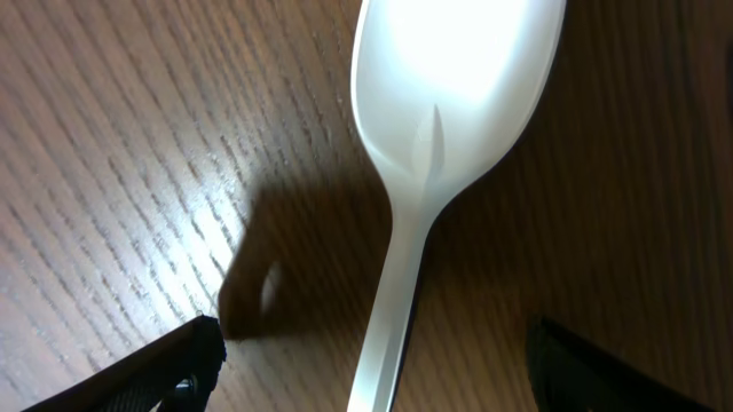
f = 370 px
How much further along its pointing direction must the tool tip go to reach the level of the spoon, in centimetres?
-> 1.5 centimeters.
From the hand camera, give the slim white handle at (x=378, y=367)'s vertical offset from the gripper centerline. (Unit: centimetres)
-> 1.3 centimeters down.
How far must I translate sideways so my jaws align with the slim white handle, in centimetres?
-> 0.4 centimeters right.
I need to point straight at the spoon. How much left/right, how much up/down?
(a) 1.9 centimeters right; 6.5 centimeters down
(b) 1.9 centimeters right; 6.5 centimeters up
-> (b) 1.9 centimeters right; 6.5 centimeters up
